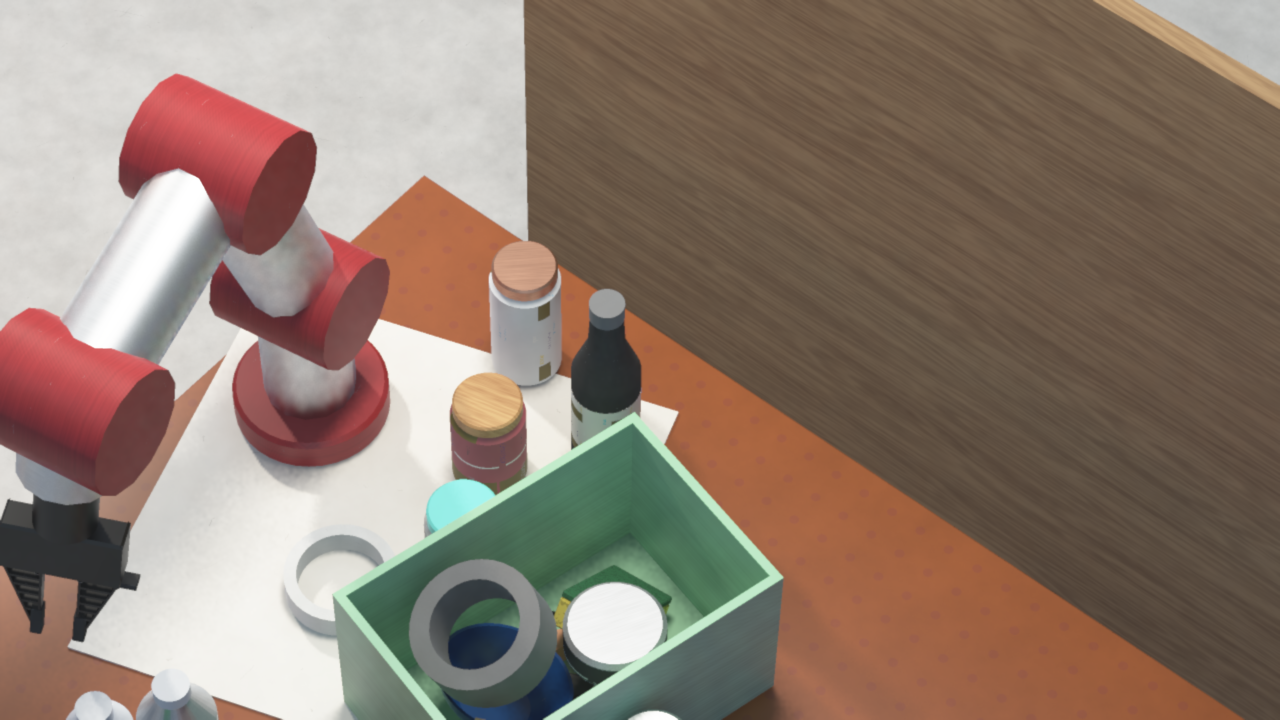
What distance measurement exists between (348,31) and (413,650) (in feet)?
5.428

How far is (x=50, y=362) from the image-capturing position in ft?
8.230

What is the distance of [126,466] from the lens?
2.546 meters

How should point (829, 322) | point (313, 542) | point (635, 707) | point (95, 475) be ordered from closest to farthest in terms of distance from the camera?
point (95, 475) < point (635, 707) < point (313, 542) < point (829, 322)

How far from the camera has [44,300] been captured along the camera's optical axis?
13.076ft

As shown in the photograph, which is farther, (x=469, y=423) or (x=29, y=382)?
(x=469, y=423)

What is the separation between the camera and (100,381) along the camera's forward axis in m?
2.499

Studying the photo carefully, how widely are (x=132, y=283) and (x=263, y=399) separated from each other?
45.1 centimetres

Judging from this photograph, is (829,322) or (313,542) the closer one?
(313,542)

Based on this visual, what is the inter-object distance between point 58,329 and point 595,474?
0.510 metres

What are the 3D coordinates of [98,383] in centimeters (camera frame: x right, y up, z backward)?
(-39.7, -1.7, -249.8)

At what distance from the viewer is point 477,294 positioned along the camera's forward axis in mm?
3103

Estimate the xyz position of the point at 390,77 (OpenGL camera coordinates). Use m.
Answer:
(-0.307, 0.348, -4.193)

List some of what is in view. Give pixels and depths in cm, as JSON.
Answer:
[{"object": "can", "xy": [611, 629], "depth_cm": 275.4}, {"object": "jar", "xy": [525, 312], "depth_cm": 294.6}]

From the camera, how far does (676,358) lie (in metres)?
3.064

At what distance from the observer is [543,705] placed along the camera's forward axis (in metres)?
2.809

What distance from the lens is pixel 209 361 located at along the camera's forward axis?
3.938 metres

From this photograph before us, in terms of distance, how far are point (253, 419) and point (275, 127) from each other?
17.52 inches
